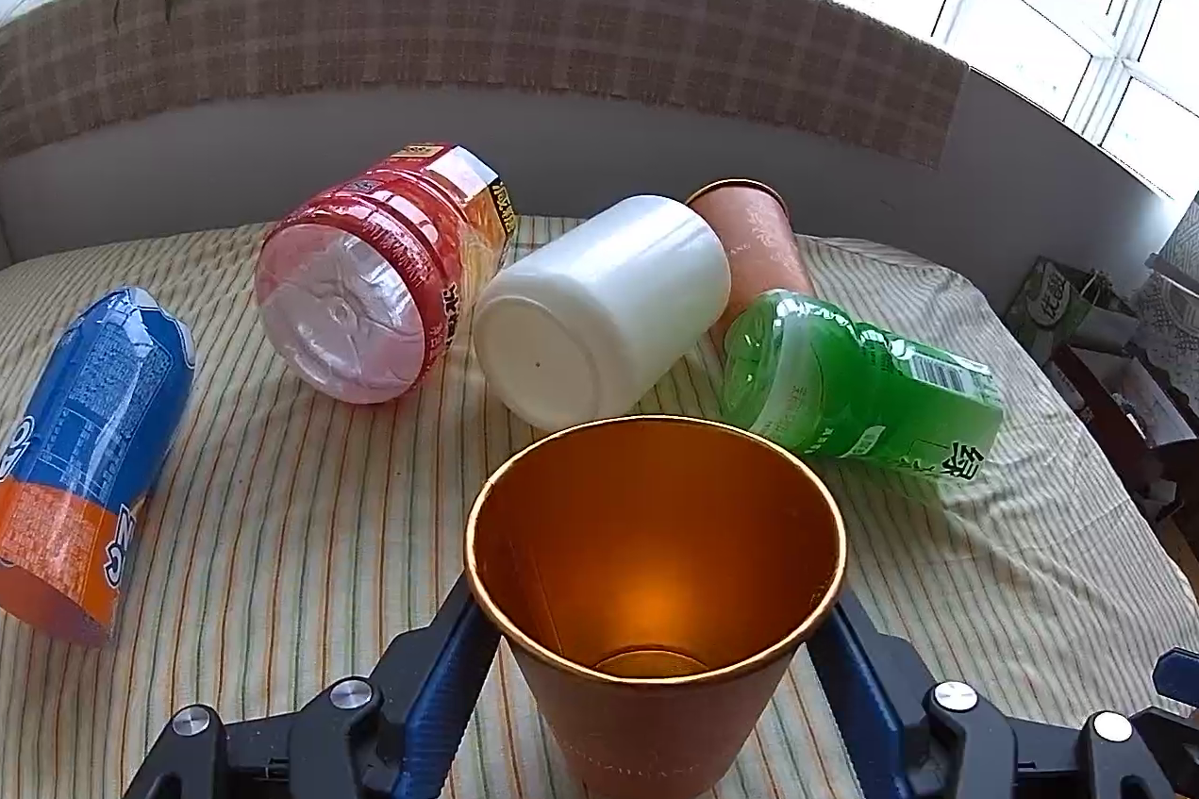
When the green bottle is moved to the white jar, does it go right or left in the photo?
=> left
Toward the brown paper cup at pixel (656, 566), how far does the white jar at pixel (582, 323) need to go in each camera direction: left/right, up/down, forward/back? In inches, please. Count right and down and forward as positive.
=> 0.9, 2.7, -1.8
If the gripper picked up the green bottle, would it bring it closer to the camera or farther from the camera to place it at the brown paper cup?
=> closer
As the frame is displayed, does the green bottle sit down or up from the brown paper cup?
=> up
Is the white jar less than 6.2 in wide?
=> Yes.
